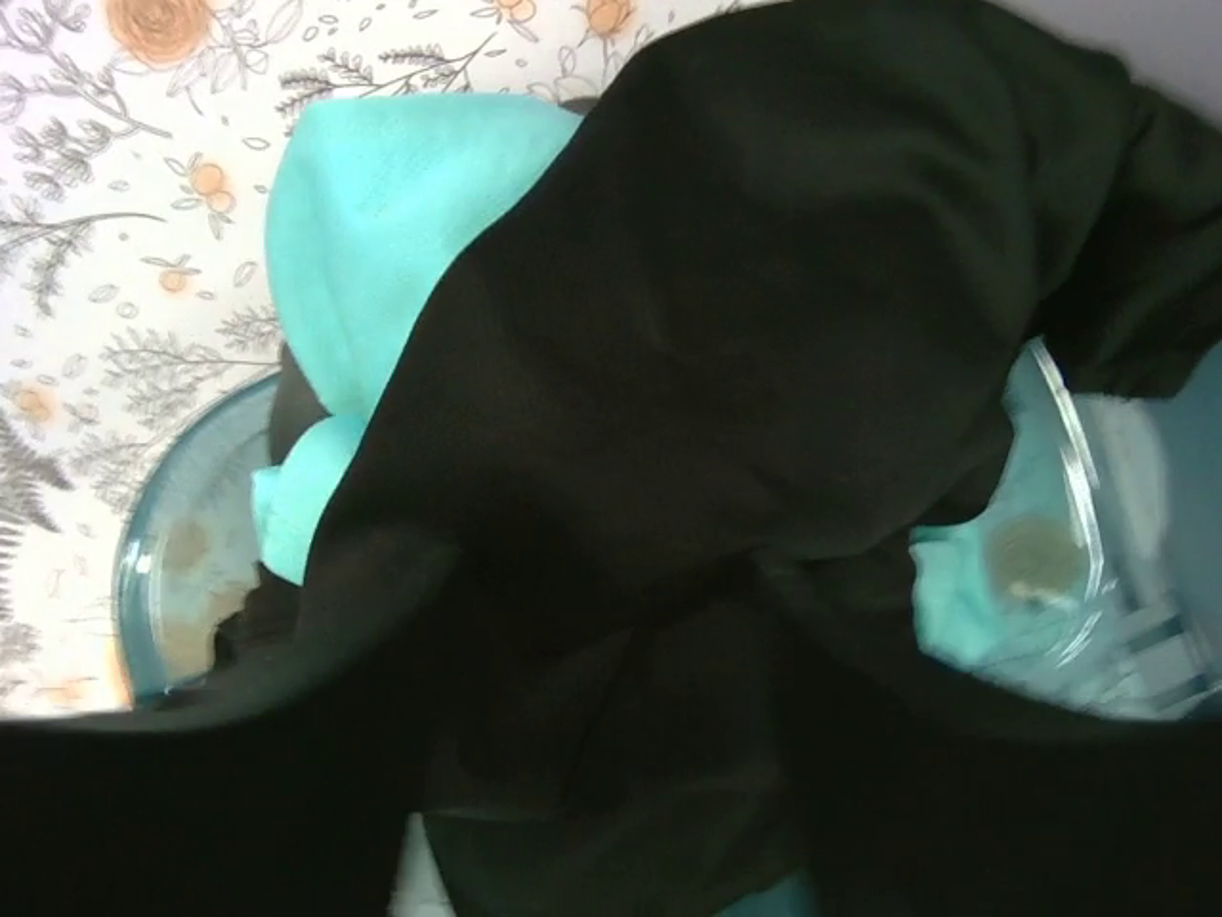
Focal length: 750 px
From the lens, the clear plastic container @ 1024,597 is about 0.30 metres away.
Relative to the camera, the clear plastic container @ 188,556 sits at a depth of 0.23 metres.
